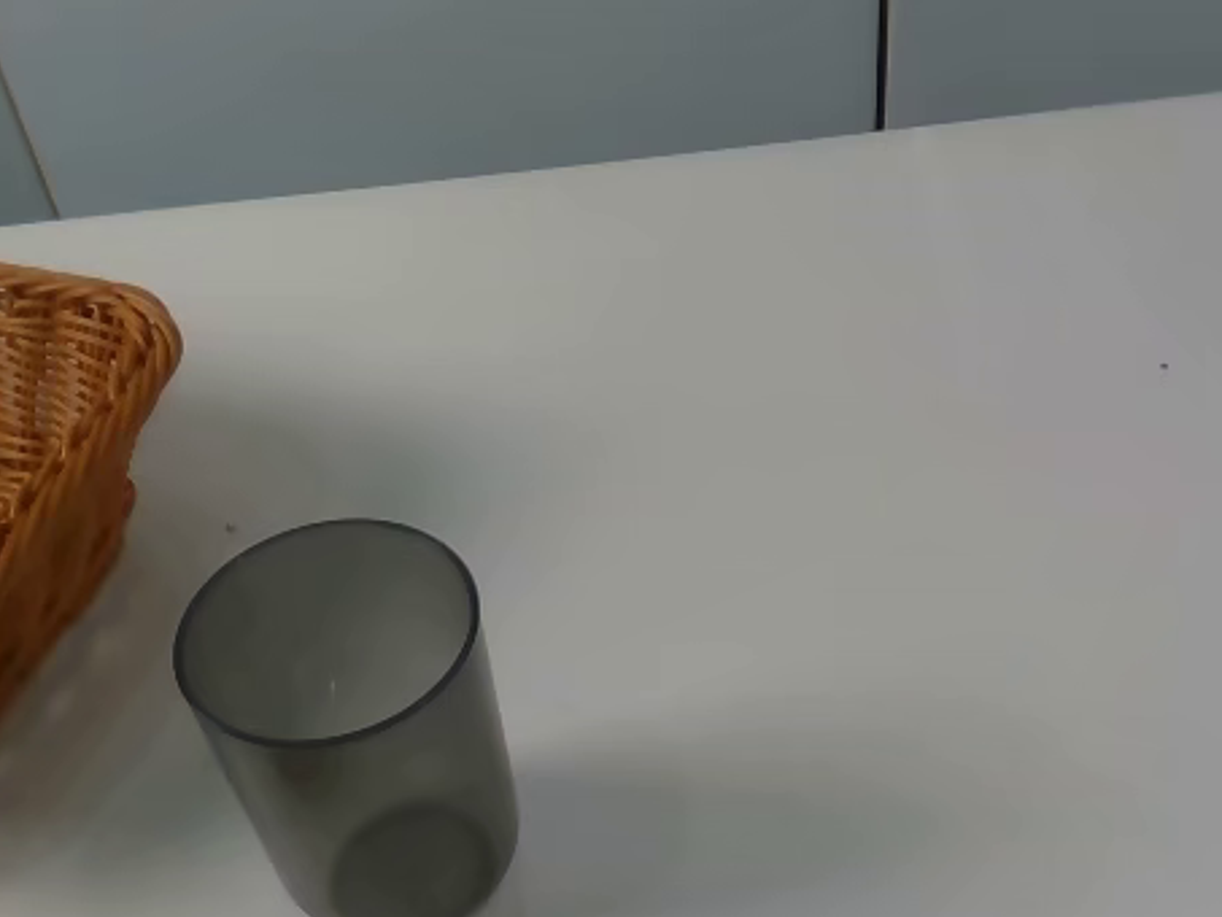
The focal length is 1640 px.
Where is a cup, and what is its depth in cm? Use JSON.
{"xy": [333, 675], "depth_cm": 40.2}
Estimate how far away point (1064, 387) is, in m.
0.55
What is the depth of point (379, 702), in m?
0.41
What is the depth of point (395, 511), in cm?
52.6
